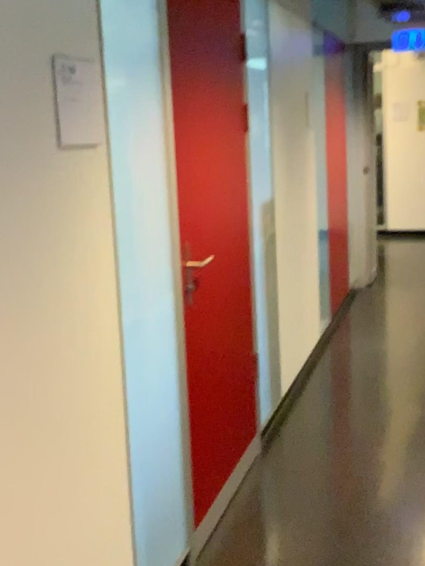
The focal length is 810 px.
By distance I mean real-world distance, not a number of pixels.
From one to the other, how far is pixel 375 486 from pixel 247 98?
1.76m

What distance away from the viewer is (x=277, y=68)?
4.07m

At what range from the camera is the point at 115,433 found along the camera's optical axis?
88.8 inches

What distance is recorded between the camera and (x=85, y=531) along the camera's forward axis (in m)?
2.10

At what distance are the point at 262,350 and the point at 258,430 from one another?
1.22 ft

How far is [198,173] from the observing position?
293 cm

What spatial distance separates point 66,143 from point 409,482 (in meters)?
2.21

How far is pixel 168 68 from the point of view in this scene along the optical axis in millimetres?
2623

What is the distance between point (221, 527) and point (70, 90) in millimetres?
1870

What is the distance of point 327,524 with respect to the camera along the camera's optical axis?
123 inches

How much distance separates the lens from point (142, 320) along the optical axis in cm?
247

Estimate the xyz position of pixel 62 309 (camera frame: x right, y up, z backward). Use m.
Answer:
(-0.36, -0.06, -1.95)

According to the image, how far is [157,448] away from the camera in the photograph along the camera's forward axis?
2.61 meters

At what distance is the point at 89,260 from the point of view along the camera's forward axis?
6.83ft

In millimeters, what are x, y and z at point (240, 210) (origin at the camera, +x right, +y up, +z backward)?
(119, 309, -3459)

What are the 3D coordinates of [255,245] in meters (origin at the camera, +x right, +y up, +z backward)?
(0.20, 0.18, -3.74)
